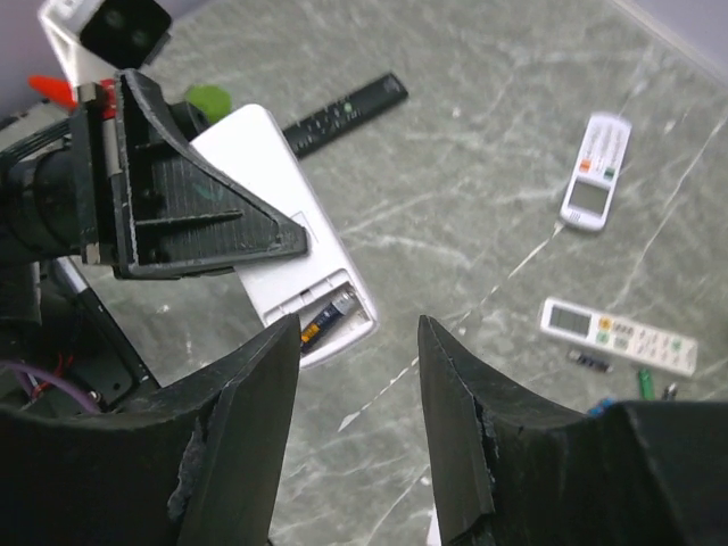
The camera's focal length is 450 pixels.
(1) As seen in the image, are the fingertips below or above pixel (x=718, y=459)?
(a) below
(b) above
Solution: (b) above
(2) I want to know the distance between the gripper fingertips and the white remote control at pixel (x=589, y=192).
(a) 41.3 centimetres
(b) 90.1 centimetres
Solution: (a) 41.3 centimetres
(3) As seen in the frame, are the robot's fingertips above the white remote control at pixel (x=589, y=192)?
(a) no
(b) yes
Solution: (a) no
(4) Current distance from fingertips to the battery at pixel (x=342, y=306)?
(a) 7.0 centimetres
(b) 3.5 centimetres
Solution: (a) 7.0 centimetres
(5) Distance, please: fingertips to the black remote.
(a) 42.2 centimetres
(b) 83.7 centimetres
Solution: (a) 42.2 centimetres
